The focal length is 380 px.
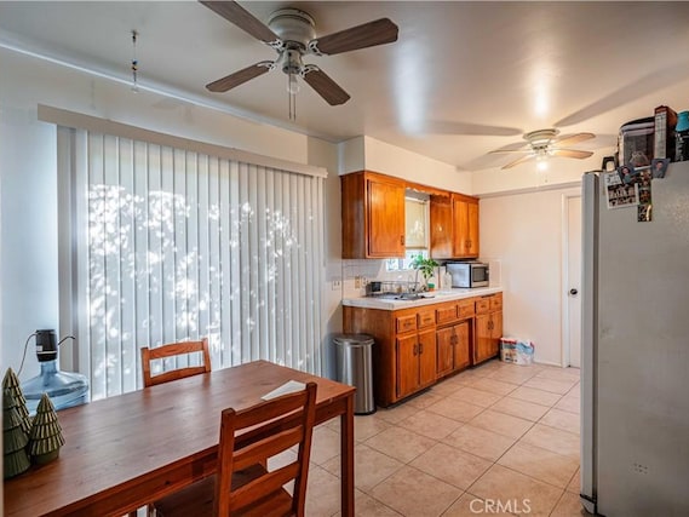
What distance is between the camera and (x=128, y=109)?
2.41m

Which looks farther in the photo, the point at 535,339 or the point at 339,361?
the point at 535,339

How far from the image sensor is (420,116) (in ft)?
10.2

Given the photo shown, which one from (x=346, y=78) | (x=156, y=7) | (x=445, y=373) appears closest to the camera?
(x=156, y=7)

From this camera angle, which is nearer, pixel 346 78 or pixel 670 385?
pixel 670 385

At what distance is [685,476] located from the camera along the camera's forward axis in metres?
1.70

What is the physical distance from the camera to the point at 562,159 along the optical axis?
4.39m

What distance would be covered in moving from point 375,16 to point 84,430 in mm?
2151

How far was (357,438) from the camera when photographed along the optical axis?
9.46 ft

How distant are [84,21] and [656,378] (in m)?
3.21

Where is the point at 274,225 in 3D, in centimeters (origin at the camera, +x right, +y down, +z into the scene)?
(-58, -27, 316)

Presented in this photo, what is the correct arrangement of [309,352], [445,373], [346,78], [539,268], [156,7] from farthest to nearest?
[539,268] > [445,373] > [309,352] > [346,78] > [156,7]

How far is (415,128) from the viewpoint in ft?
11.2

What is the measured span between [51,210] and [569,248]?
502 centimetres

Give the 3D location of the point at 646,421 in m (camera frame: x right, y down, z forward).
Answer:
(1.45, 0.78, 1.81)

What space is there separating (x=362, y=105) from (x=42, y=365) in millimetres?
2501

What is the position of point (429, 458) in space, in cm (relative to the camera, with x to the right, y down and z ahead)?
(58, 135, 257)

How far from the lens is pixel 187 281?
2617mm

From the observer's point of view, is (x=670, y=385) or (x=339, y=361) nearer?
(x=670, y=385)

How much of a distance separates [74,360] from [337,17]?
2.31m

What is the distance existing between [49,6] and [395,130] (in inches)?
98.4

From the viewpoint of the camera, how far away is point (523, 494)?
217 centimetres

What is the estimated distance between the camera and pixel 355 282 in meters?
3.94
